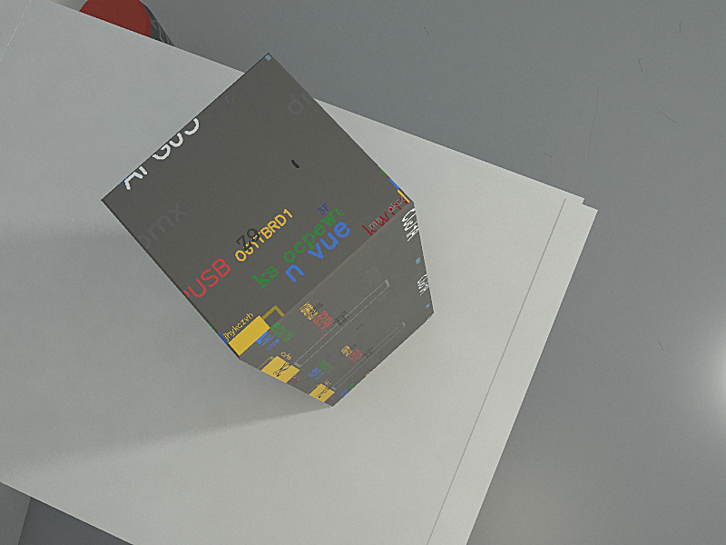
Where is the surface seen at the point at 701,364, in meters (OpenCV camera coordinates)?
(0.276, 0.075, 0.794)

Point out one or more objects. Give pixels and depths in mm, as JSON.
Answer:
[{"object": "box", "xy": [282, 234], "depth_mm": 298}]

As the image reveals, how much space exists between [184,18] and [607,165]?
408 millimetres

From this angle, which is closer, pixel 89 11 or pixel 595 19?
pixel 89 11

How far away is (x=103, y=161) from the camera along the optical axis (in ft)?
1.78

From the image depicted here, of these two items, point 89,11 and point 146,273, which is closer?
point 146,273

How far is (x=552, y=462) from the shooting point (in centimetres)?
79.0

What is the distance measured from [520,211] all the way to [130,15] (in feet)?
1.30

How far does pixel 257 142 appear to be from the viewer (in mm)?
305

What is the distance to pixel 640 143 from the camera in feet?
2.74

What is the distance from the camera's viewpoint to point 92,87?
55.2cm

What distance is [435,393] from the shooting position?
1.633ft

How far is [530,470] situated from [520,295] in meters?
0.33

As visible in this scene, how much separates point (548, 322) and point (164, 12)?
56.3cm

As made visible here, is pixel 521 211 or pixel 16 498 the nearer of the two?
pixel 521 211

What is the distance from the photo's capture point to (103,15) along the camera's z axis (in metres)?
0.76

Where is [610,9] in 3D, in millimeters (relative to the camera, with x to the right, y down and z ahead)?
(220, -233, 863)

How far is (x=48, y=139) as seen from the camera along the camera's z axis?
1.798 ft
